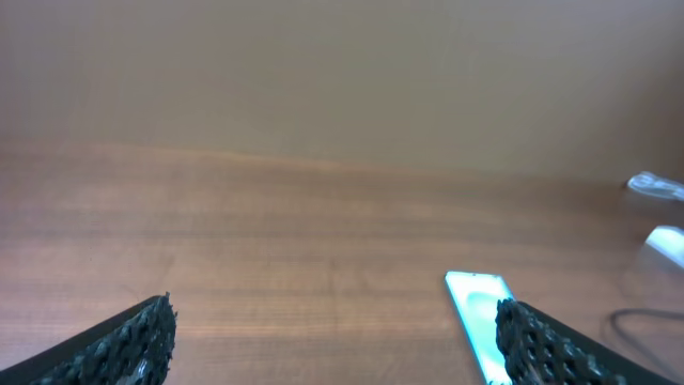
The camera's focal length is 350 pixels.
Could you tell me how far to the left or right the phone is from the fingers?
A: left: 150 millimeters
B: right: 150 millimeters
B
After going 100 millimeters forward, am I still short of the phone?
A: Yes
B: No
A
